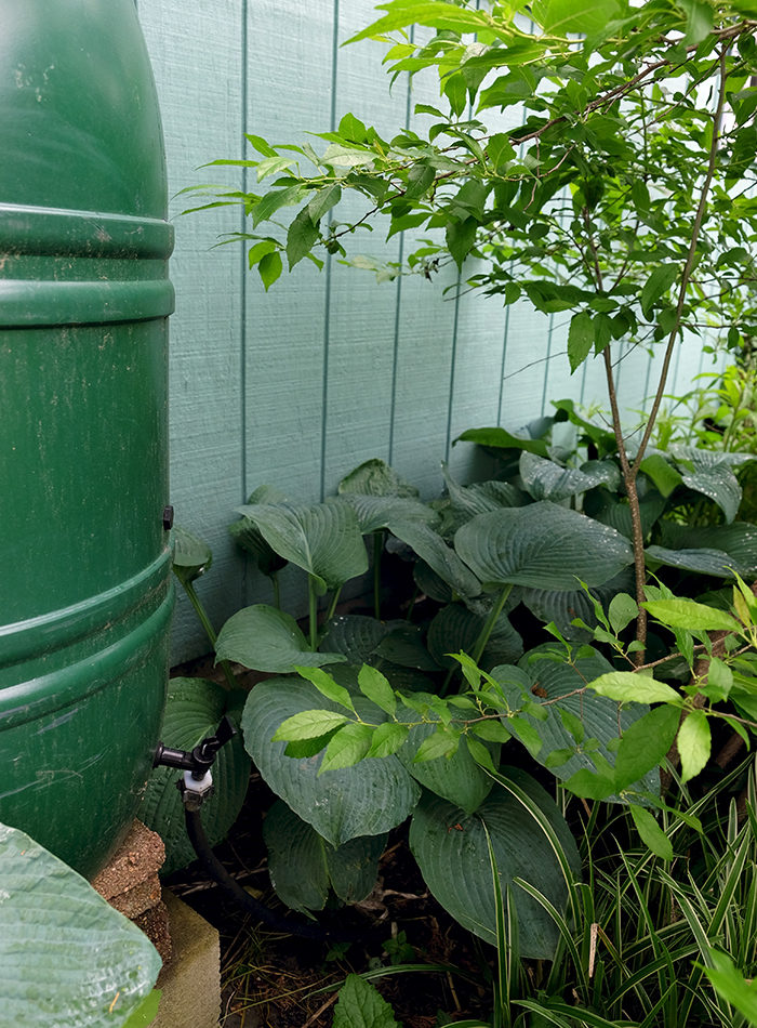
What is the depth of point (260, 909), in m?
1.25
